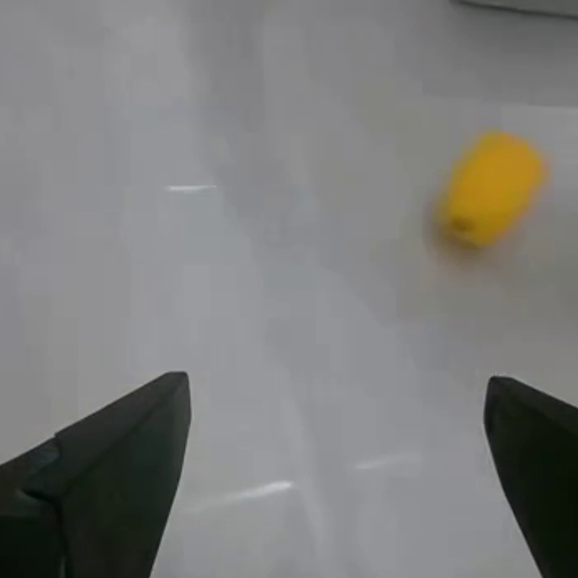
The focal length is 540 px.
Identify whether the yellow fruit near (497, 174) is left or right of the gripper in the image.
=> Right, that's it.
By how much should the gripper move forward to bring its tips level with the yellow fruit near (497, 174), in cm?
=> Around 17.3 cm to go.
